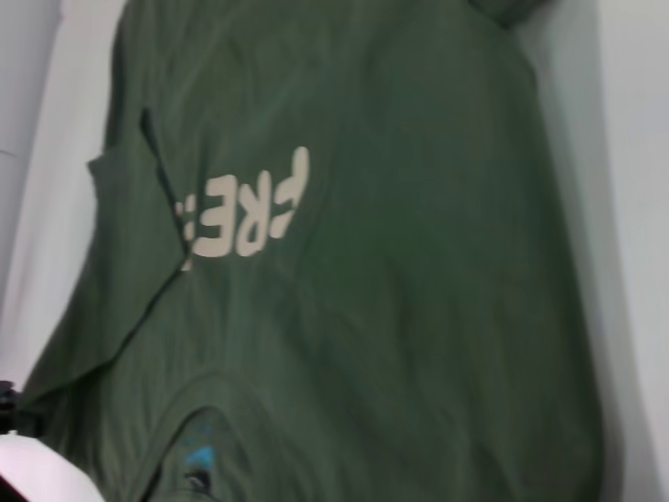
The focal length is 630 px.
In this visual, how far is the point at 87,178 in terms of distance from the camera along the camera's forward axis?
67.1 centimetres

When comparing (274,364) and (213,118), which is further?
(213,118)

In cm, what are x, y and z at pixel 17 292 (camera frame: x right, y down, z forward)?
(-41.1, 4.9, 81.5)

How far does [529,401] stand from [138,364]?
1.097 ft

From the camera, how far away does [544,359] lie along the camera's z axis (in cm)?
21.8

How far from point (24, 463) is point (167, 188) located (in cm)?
38.0

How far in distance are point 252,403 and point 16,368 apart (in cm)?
53.5

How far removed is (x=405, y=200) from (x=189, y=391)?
8.16 inches

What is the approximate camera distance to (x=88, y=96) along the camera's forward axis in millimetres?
724

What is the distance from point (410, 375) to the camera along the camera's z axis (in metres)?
0.259

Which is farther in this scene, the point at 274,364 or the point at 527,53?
the point at 274,364

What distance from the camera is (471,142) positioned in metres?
0.249

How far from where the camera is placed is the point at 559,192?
0.231m

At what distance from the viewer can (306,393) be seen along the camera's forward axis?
0.999 ft

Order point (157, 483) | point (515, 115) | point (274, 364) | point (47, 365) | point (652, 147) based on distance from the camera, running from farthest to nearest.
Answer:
point (47, 365) → point (157, 483) → point (274, 364) → point (515, 115) → point (652, 147)

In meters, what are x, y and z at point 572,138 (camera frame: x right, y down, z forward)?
(0.084, -0.042, 0.232)

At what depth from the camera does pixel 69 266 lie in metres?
0.662

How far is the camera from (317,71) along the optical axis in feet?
1.151

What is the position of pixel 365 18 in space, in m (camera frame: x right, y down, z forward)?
(0.013, -0.119, 0.322)

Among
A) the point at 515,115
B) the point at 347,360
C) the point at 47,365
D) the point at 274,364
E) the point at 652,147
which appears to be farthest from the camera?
the point at 47,365

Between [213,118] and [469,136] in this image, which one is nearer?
[469,136]

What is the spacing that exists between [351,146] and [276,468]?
0.162 metres

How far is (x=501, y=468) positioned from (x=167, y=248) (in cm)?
31.6
